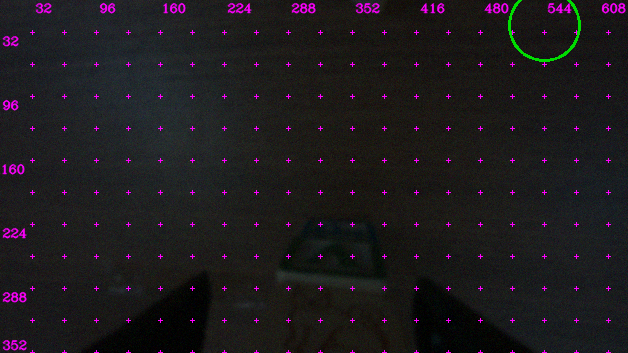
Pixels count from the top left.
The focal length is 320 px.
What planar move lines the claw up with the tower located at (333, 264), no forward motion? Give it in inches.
right: 0.3 and up: 0.3
